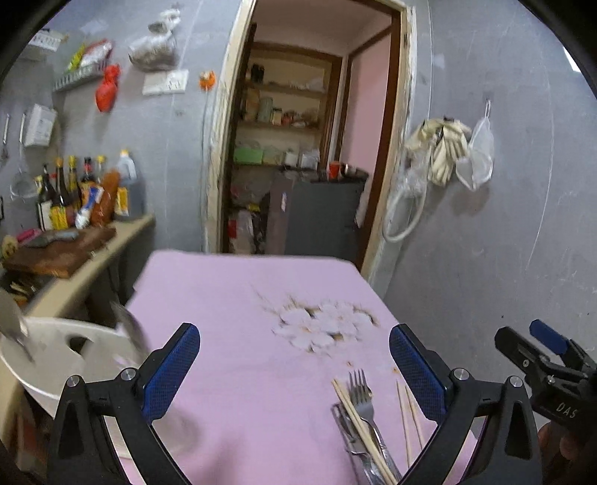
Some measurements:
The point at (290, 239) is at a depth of 1.284 m.
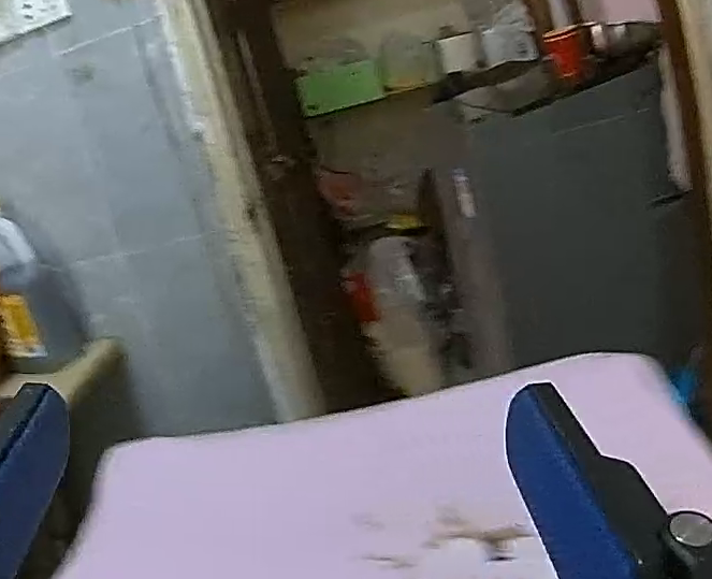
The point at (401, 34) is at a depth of 2.050 m.
